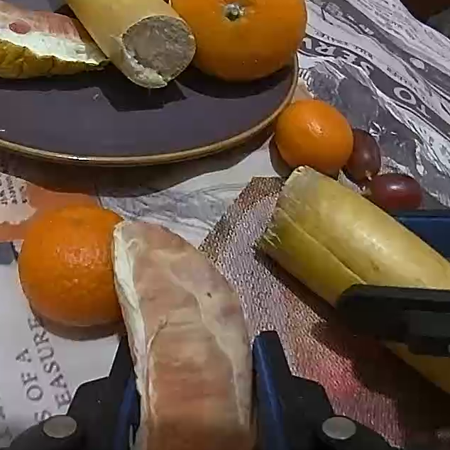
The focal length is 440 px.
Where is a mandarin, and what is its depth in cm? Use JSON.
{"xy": [67, 246], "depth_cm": 11.2}
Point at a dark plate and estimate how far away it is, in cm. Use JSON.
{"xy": [87, 118], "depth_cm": 17.3}
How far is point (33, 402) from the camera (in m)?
0.109
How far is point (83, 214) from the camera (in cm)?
12.0
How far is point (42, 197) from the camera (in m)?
0.152
